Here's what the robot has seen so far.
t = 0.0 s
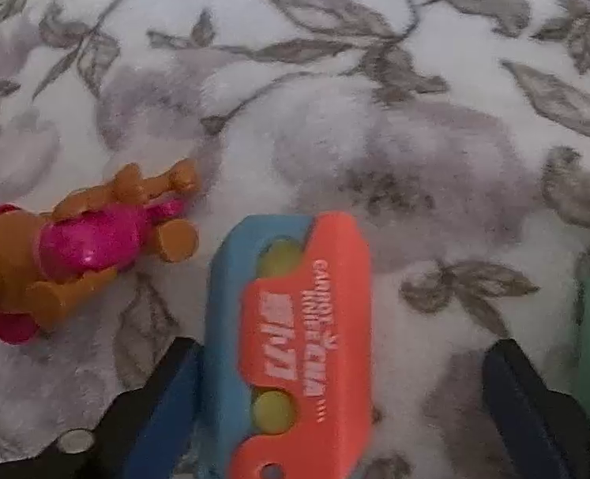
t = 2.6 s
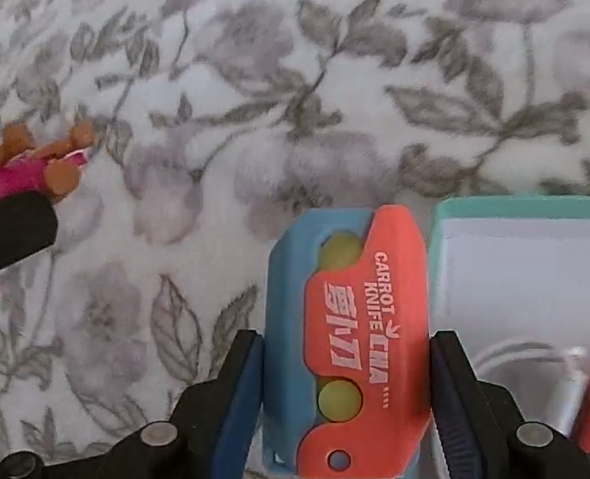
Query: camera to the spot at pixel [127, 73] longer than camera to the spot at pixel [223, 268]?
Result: yes
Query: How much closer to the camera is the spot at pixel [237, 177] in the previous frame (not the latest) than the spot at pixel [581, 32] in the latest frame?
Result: 5.4 cm
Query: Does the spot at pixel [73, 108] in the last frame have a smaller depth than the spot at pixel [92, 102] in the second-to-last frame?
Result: no
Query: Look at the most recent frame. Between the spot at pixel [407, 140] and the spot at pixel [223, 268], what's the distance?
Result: 10.3 cm
